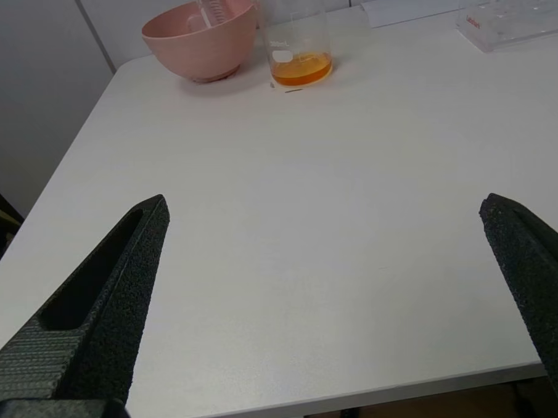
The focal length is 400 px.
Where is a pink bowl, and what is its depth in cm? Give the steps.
Pixel: (202, 54)
Endpoints: (147, 45), (254, 39)
Span in the image = √((254 − 147)² + (45 − 39)²) = 107 px
Physical span ≈ 12.8 cm
Depth = focal length × physical span ÷ span in the image = 400 × 12.8 ÷ 107 = 47.9 cm
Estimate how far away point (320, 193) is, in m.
0.324
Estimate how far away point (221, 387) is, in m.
0.228
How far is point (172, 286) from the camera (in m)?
0.288
